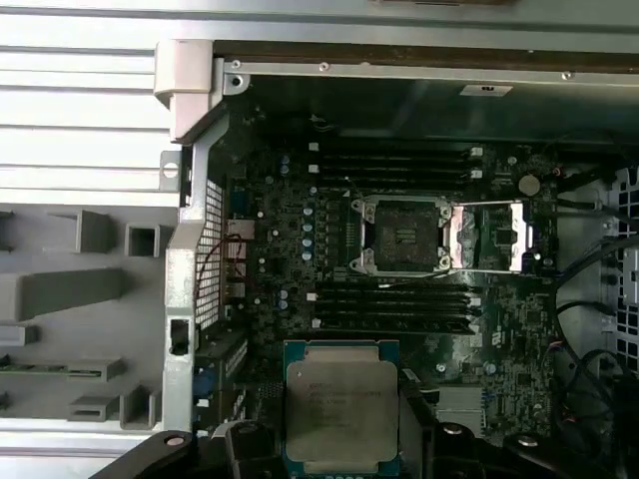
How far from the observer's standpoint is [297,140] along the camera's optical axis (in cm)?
36.5

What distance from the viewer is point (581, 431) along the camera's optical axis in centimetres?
35.7

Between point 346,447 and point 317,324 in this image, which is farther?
point 317,324

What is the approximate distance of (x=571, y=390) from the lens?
0.367 m

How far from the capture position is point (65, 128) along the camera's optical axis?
1.290 ft

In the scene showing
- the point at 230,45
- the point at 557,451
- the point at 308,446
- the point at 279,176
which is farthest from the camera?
the point at 279,176

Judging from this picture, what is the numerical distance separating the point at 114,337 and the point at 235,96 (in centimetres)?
27.8

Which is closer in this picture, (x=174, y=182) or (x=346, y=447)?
(x=346, y=447)

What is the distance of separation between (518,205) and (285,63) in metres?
0.222

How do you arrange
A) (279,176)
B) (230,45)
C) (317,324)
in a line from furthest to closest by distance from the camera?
1. (279,176)
2. (317,324)
3. (230,45)

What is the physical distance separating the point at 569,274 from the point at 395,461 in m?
0.268

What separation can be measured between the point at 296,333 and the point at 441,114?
22.4 cm

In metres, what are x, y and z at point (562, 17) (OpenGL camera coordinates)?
(0.249, 0.230, -0.399)

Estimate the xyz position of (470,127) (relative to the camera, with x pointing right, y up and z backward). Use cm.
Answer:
(12.9, 9.8, -33.3)

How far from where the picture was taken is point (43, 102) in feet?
1.292

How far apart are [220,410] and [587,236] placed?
37.2cm

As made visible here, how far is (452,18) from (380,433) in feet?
1.334

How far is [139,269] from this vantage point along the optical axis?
38.3cm

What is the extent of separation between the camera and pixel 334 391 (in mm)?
149

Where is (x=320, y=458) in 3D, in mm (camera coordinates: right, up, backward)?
(1, -81, -149)

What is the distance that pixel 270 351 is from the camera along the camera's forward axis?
36.6 centimetres

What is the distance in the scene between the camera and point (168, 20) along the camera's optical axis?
1.301 ft

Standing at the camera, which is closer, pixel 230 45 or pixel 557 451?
pixel 557 451
